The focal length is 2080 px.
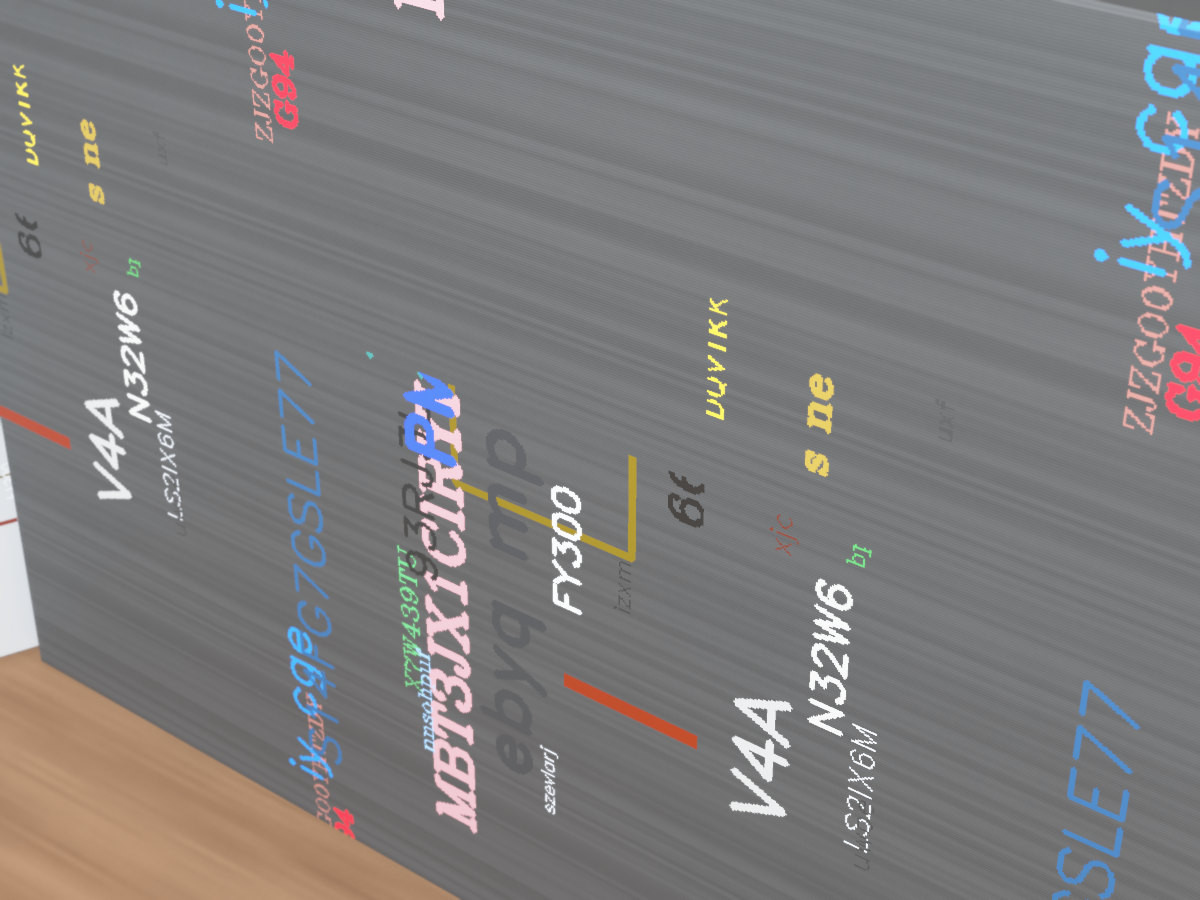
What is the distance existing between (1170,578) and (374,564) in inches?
5.87

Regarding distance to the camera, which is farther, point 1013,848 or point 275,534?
point 275,534

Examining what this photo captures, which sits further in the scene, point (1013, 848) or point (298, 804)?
point (298, 804)

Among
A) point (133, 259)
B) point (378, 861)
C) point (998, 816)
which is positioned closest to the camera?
point (998, 816)

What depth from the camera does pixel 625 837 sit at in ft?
1.132

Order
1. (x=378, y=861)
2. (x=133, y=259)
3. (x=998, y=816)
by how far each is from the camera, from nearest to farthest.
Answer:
(x=998, y=816), (x=133, y=259), (x=378, y=861)

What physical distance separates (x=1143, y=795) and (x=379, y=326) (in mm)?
138

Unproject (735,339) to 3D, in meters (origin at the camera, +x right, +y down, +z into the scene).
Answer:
(0.019, -0.015, 0.285)

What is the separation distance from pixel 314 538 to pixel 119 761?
85 mm

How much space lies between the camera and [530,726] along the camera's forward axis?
349 mm

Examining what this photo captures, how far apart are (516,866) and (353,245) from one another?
116mm

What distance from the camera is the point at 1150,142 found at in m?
0.234

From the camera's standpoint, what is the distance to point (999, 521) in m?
0.270

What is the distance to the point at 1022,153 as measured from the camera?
0.805 feet

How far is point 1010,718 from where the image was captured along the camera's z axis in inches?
11.10

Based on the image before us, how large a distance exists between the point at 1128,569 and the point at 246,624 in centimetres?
18.7

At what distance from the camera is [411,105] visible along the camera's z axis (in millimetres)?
307

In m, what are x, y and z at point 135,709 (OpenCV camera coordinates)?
(-0.096, 0.054, 0.430)

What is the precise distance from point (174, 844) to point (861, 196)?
20.7 cm

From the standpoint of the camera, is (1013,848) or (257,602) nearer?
(1013,848)

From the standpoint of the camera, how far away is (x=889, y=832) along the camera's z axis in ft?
1.002

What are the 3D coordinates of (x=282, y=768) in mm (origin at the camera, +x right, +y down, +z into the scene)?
(-62, 62, 404)

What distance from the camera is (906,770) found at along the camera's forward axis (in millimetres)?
298
